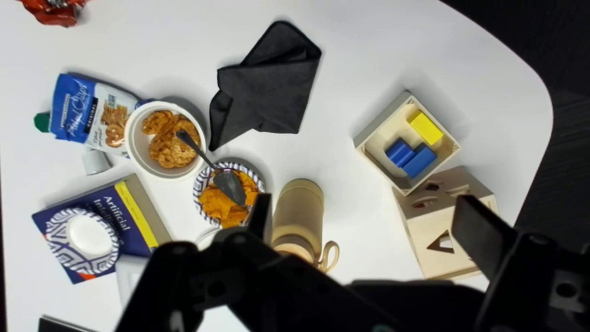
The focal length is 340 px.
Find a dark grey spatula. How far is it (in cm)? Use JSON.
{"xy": [226, 180], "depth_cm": 66.8}
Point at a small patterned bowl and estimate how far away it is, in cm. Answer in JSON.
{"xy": [203, 180], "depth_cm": 67.4}
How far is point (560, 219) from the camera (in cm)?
158.3
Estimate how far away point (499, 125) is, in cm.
62.8
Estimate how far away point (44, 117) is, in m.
0.658
